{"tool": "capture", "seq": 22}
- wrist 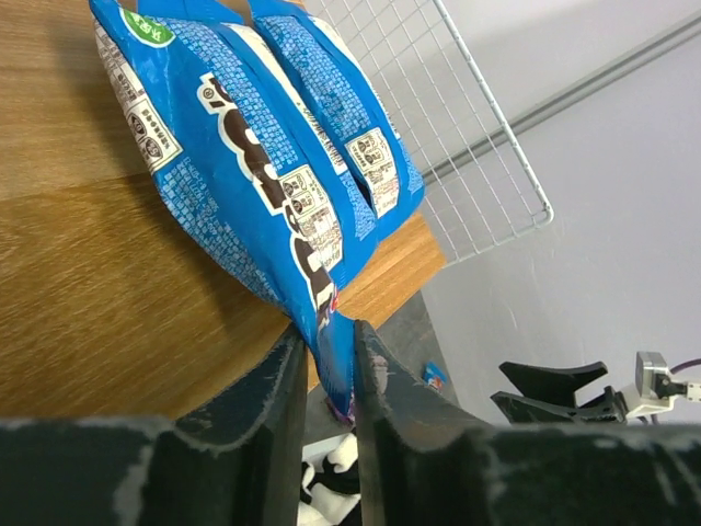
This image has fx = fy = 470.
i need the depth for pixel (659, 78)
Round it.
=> 84 cm
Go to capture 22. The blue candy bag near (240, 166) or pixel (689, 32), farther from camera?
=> pixel (689, 32)
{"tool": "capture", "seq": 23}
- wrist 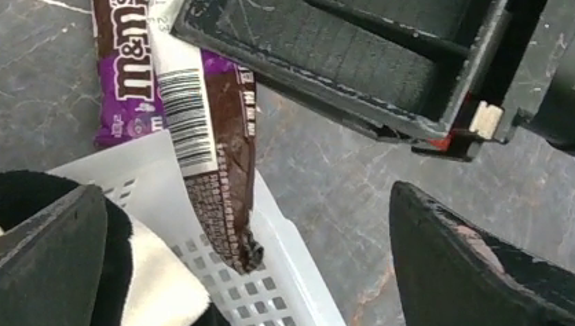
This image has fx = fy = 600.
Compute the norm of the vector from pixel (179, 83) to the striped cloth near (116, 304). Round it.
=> 11 cm
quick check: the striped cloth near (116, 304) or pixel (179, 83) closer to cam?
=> pixel (179, 83)
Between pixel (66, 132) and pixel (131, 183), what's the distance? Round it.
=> 11 cm
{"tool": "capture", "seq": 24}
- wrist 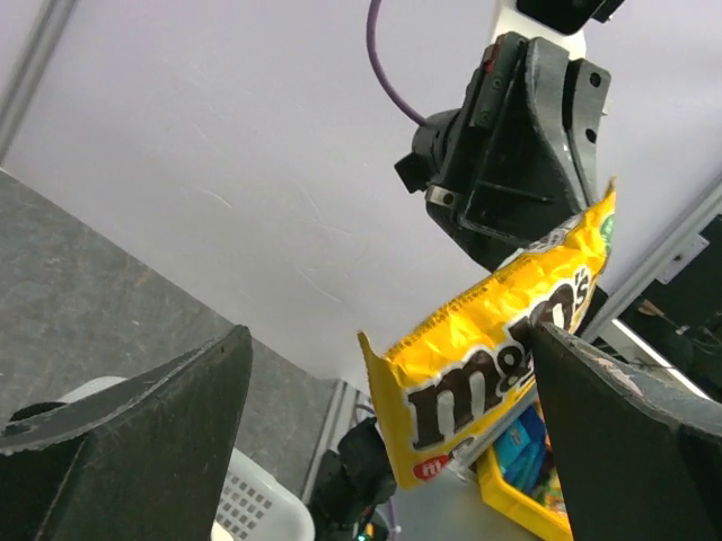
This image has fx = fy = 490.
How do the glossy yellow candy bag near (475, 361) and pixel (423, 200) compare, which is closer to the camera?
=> the glossy yellow candy bag near (475, 361)
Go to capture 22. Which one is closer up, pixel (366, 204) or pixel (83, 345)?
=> pixel (83, 345)
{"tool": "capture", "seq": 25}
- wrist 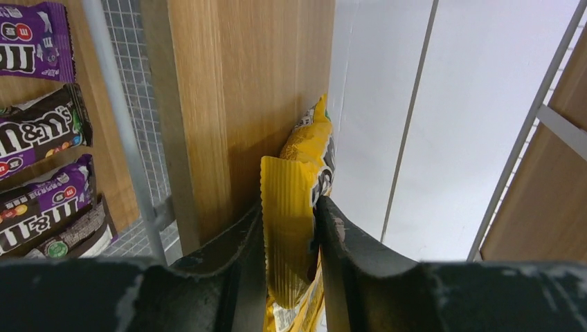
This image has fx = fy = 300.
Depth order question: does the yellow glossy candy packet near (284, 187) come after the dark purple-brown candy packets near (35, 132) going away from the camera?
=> no
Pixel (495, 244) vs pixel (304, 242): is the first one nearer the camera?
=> no
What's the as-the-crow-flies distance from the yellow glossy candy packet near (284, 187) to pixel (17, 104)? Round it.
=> 26 cm
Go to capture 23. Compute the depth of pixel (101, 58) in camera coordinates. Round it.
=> 35 cm
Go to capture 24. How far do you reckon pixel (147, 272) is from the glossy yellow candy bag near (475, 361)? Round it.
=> 83 cm
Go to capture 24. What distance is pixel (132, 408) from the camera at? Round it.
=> 9 cm
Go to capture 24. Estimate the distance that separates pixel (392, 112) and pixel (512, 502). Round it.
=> 72 cm
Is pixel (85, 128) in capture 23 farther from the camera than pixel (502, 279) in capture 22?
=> no
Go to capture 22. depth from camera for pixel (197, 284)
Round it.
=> 16 cm
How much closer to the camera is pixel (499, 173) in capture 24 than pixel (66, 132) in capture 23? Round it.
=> 10 cm
